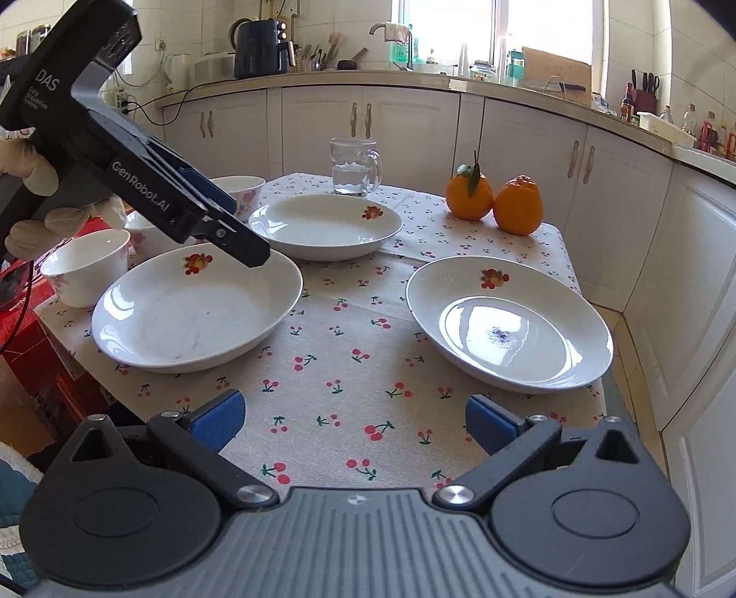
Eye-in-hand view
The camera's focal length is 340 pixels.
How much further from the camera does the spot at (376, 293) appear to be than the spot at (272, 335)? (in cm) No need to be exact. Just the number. 6
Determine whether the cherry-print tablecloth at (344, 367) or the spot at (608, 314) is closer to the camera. cherry-print tablecloth at (344, 367)
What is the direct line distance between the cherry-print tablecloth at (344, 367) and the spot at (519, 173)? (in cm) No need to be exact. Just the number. 115
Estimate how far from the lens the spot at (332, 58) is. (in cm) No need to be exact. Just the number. 145
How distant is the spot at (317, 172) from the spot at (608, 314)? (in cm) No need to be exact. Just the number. 139
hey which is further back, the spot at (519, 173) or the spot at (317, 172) spot at (317, 172)
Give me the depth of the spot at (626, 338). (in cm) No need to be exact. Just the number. 103
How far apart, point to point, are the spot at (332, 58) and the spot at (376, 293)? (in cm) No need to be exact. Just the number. 176
